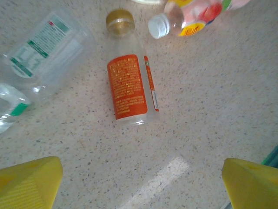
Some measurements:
To be in line with the orange-labelled bottle at (130,87), the fingertips should slide 14 millimetres to the left.
The fingertips would draw even with the orange-labelled bottle at (130,87) after a forward move of 122 millimetres.
